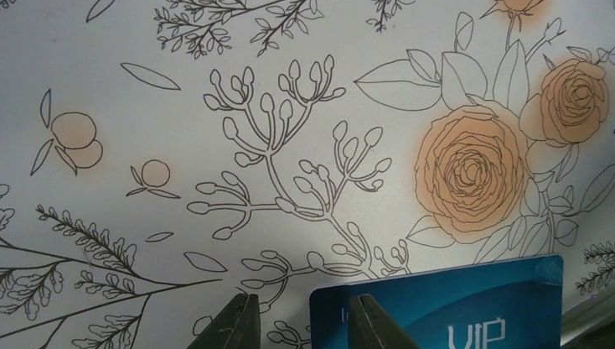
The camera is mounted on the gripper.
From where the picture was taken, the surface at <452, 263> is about 110 mm away.
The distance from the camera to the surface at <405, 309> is 107 mm.
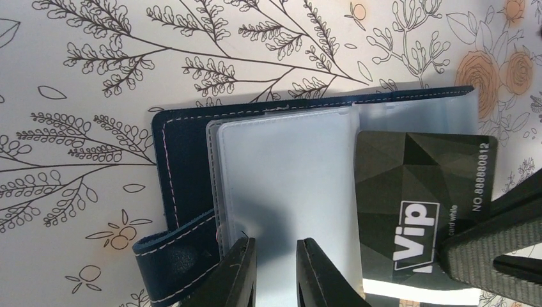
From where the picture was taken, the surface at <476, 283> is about 106 mm away.
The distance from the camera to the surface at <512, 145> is 173 mm.
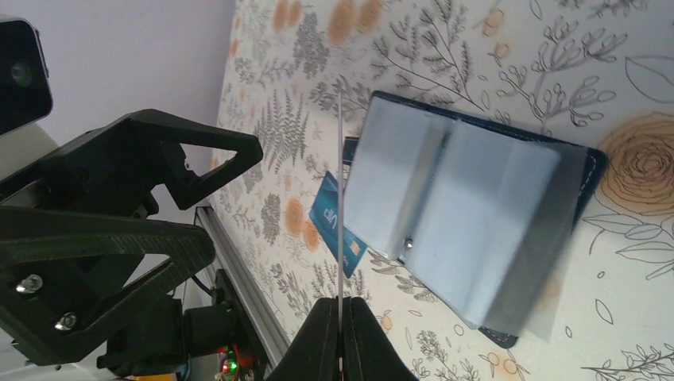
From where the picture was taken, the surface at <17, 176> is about 154 mm away.
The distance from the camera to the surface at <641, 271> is 131 mm.
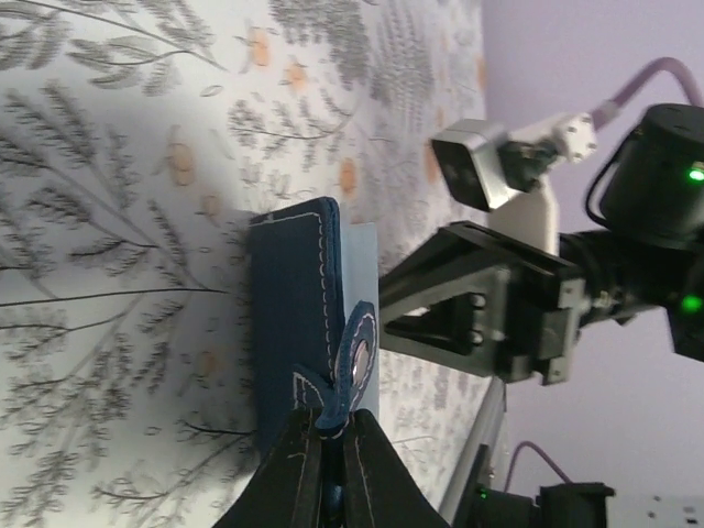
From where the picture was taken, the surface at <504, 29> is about 707 mm away.
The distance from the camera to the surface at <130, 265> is 133 mm.
